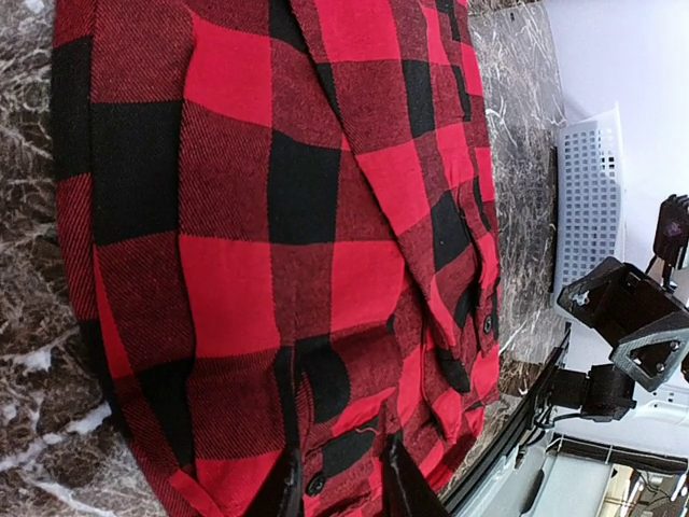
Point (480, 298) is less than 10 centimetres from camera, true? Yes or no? No.
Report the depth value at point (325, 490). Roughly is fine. 15 centimetres.
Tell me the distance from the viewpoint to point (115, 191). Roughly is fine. 9 centimetres.
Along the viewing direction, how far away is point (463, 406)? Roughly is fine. 25 centimetres.
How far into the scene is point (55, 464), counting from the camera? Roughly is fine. 8 centimetres.
